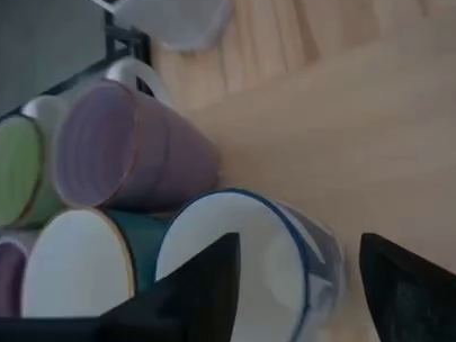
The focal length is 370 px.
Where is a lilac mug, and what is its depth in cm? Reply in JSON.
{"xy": [134, 158], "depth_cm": 21.3}
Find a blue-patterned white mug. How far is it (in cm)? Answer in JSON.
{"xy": [292, 259], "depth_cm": 15.1}
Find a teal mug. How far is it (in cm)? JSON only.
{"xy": [92, 258], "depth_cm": 18.9}
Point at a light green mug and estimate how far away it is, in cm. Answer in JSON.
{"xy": [17, 197], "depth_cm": 25.0}
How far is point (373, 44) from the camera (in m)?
0.257
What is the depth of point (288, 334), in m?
0.147
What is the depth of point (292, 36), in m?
0.451
